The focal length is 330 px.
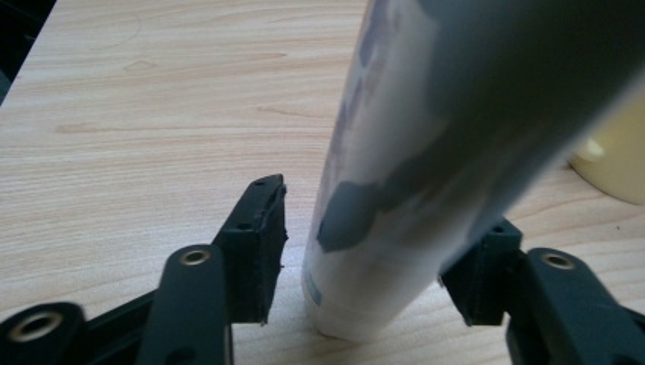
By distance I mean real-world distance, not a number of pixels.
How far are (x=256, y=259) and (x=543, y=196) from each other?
176mm

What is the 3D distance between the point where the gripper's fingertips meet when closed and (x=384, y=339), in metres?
0.064

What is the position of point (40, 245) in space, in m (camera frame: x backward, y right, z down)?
(-0.151, -0.130, 0.029)

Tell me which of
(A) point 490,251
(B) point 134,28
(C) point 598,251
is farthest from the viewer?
(B) point 134,28

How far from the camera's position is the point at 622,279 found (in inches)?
6.19

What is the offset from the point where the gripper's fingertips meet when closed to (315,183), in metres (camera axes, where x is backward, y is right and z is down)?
(-0.067, -0.013, -0.007)

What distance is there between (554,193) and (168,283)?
0.664 ft

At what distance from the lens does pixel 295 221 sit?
0.166m

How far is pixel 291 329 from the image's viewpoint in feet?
0.449

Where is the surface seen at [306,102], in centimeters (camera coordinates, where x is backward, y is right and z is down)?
(-21.8, -1.1, -5.3)

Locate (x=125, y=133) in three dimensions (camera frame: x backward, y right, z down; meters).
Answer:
(-0.194, -0.116, -0.029)

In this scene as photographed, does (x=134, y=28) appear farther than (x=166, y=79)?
Yes

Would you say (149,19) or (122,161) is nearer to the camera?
(122,161)

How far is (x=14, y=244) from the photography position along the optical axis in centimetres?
15.1

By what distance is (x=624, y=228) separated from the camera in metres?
0.174

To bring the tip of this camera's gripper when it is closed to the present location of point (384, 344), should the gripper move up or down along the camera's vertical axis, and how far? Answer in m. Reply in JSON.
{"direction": "down", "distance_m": 0.059}

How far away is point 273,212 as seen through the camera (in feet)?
0.288

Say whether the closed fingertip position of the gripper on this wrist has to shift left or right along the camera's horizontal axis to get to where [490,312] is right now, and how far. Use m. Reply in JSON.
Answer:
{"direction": "right", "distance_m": 0.031}

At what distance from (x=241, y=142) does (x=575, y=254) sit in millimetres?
187

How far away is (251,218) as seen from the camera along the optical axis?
0.080 meters

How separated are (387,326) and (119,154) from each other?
167mm

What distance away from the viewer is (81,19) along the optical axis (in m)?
0.259

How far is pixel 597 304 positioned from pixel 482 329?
0.098m

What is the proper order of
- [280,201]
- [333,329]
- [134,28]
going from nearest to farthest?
[280,201] < [333,329] < [134,28]

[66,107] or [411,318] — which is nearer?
[411,318]

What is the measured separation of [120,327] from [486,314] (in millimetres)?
81

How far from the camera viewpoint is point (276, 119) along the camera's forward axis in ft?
0.679
